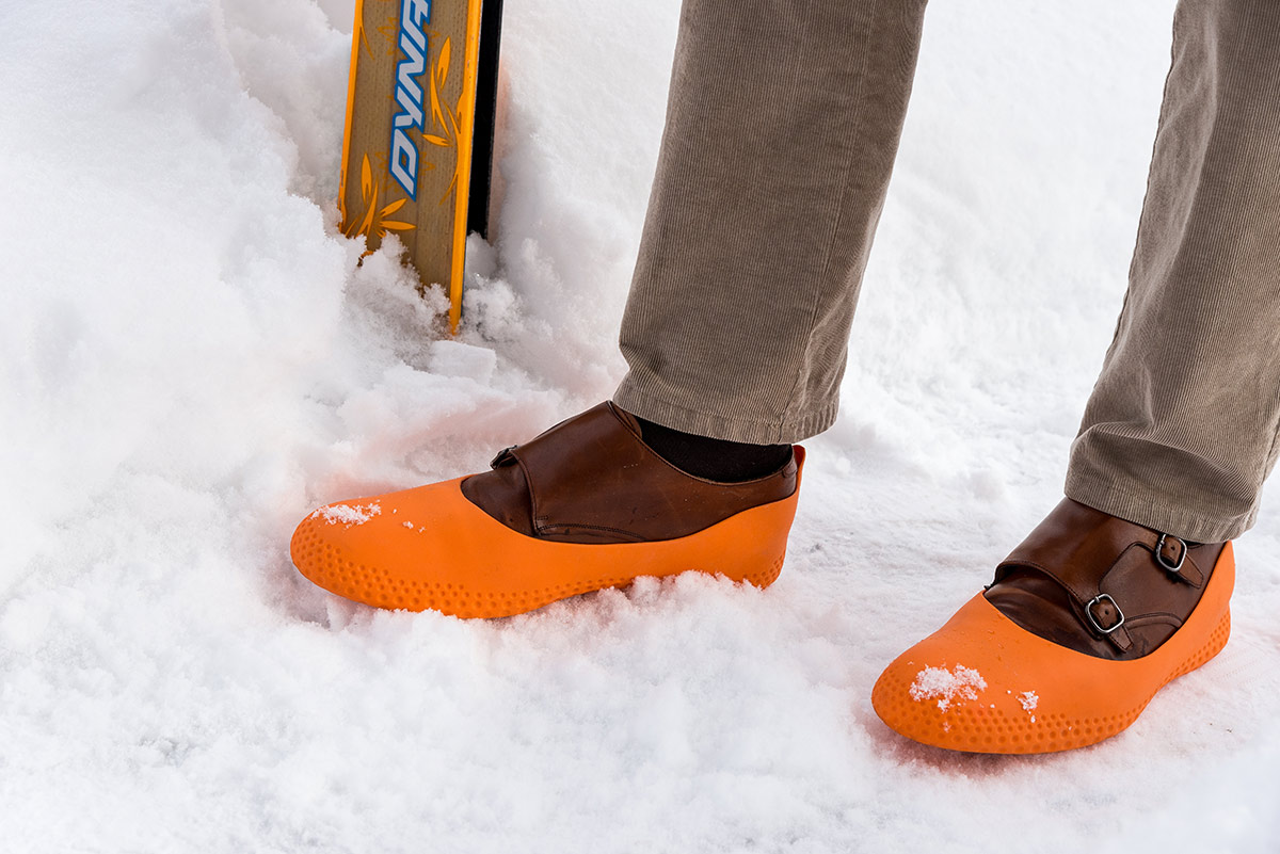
Distance of the orange shoe cover @ <505, 558> from the lens?

Maybe 0.903 meters.

depth from camera for the trouser hem @ <723, 421>

Estimated at 0.903 meters.

Find the depth of the black sock.

Its depth is about 0.939 meters.

Can you tell how far the brown leather shoe @ <548, 526> is from the camera?

Its depth is about 0.914 meters.

Is the surface at <996, 291> or the surface at <688, 242> the nearer one?

Going with the surface at <688, 242>.

